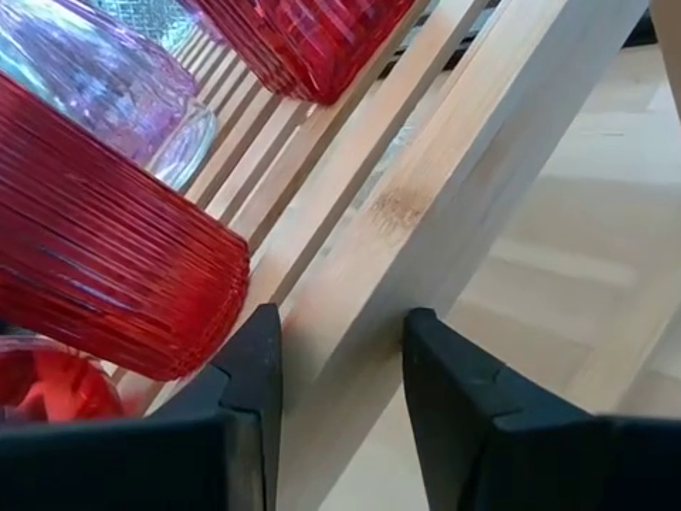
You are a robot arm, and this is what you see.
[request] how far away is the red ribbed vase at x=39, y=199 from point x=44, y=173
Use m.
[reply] 0.006 m
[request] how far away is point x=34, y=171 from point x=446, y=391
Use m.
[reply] 0.103 m
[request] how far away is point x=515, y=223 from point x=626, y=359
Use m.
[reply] 0.104 m
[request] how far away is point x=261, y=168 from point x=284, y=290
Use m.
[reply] 0.063 m
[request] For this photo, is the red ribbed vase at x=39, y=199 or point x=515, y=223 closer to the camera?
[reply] the red ribbed vase at x=39, y=199
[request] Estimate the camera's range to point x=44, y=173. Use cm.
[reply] 10.5 cm
